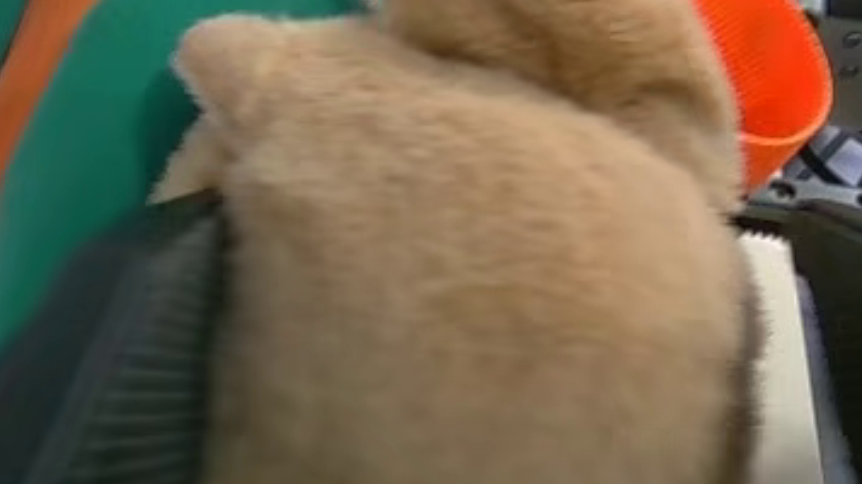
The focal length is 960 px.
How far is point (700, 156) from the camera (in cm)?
10.2
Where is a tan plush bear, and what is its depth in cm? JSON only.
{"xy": [485, 412], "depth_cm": 8.2}
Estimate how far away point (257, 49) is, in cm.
9.6
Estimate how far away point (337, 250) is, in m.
0.085
